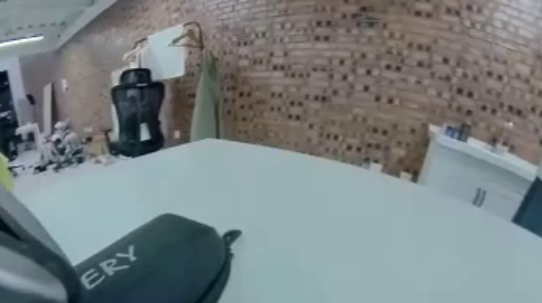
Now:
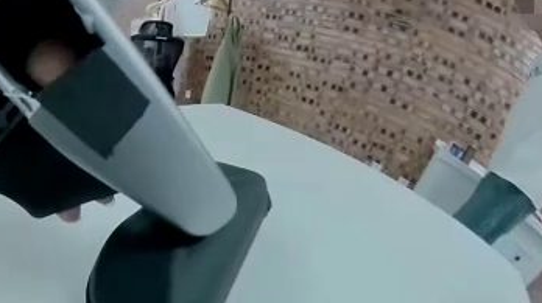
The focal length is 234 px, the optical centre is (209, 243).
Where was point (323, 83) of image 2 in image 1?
[305, 96]
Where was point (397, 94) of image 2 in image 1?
[381, 90]
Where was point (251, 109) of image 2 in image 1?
[240, 138]
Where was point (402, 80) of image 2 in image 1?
[382, 75]
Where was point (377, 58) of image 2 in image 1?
[353, 60]
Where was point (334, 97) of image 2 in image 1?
[319, 108]
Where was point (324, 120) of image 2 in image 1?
[314, 133]
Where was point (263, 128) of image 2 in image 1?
[256, 154]
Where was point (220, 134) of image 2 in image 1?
[209, 168]
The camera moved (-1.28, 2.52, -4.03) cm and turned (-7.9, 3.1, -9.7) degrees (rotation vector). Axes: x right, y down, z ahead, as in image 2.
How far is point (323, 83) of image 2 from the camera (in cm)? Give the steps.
Match in image 1: (305, 96)
Lens distortion: too large to triangulate
Depth ≈ 158.5 cm
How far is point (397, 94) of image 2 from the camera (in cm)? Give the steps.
Match in image 1: (381, 90)
Lens distortion: too large to triangulate
Depth ≈ 124.0 cm
